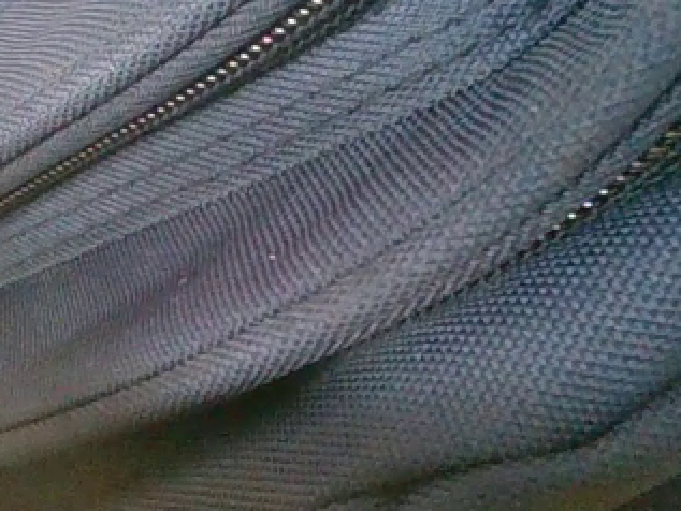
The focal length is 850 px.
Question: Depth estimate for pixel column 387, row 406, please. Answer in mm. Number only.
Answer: 77

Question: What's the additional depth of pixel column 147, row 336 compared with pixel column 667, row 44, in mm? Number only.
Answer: 24

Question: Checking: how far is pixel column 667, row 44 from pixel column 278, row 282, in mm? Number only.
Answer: 39

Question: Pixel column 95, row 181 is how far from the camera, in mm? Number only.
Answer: 102

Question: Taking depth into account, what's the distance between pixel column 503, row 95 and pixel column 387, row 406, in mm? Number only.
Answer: 29

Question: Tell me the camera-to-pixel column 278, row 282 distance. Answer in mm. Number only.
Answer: 85

